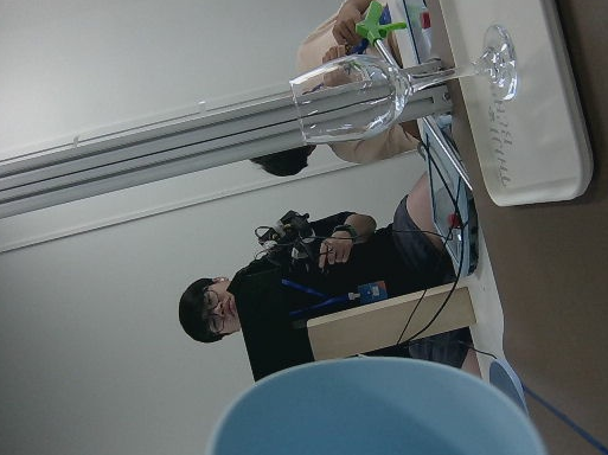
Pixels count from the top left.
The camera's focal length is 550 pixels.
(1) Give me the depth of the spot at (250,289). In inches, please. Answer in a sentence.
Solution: Relative to the camera, the spot at (250,289) sits at a depth of 51.8 inches.
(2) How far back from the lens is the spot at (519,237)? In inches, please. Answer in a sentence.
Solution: The spot at (519,237) sits 22.8 inches from the camera.
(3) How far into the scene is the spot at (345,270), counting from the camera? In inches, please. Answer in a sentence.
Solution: The spot at (345,270) appears at a camera distance of 63.7 inches.
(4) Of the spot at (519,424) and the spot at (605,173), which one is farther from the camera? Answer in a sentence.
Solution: Out of the spot at (605,173) and the spot at (519,424), the one further from the camera is the spot at (605,173).
